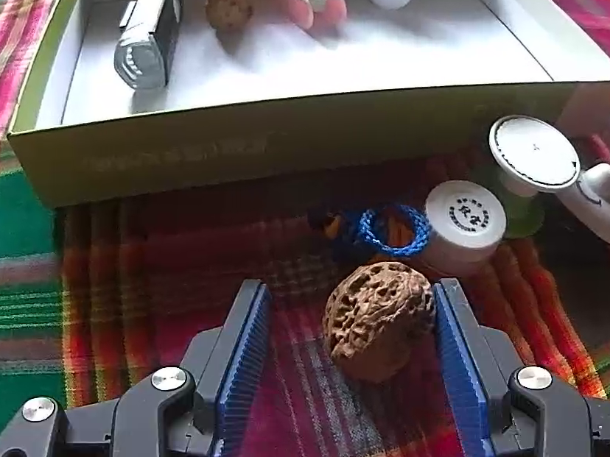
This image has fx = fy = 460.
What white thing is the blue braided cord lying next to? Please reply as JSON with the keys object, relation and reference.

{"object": "blue braided cord", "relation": "next to", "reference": "white piece with dark markings on top"}

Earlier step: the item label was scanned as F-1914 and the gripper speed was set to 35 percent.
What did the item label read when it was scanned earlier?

The item label was scanned as F-1914.

Tell me the distance from the viewpoint to the brown walnut @ (x=379, y=324). Answer in cm.

10.5 cm.

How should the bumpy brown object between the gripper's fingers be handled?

Hold it by its sides with a steady, moderate grip so it doesn't roll or slip out.

Tell me if the brown walnut @ (x=379, y=324) is wider than 1 cm.

Yes.

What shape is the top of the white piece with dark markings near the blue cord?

Round, like a disc

